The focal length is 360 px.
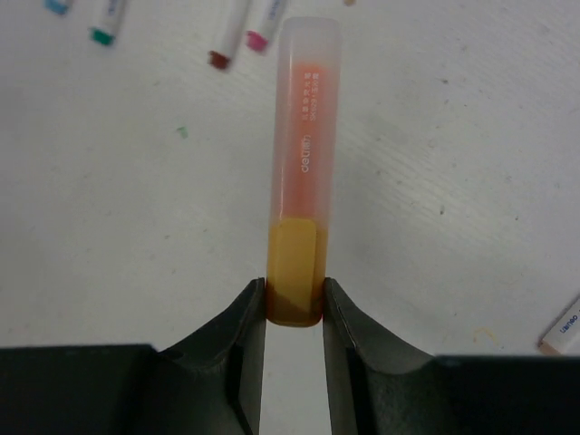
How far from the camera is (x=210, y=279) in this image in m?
0.23

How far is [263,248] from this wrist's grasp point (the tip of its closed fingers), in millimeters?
75

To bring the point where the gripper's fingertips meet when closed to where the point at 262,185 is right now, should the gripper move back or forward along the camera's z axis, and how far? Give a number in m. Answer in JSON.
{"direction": "forward", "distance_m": 0.066}

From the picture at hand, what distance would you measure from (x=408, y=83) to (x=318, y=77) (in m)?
0.10

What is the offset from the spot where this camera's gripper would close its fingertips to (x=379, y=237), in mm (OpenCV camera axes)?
(50, -9, 62)

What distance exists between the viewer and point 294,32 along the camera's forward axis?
11.8 cm

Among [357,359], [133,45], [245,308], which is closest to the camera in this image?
[357,359]

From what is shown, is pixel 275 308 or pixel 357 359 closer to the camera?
pixel 357 359

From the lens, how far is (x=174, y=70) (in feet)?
0.69

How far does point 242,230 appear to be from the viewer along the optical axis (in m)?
0.22

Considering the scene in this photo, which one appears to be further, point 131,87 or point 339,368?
point 131,87

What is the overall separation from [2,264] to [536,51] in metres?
0.36

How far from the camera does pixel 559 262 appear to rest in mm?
201

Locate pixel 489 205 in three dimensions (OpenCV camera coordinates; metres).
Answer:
(0.109, -0.010, 0.201)

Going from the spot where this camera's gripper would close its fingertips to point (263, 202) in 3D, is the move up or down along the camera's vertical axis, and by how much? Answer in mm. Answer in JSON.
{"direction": "up", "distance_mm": 30}

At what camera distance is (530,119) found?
0.627 ft

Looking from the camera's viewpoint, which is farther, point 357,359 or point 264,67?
point 264,67

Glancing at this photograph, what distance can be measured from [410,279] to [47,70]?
26.0cm

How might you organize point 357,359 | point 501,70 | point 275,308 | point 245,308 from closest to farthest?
point 357,359, point 245,308, point 275,308, point 501,70

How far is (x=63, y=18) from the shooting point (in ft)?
0.70

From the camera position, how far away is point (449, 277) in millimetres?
210

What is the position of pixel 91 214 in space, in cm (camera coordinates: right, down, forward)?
(-13.6, -0.6, 23.4)

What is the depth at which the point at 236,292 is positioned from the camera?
0.752 ft

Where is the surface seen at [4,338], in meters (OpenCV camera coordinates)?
(-0.215, 0.085, 0.259)

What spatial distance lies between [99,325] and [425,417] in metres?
0.26

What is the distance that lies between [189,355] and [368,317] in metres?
0.05
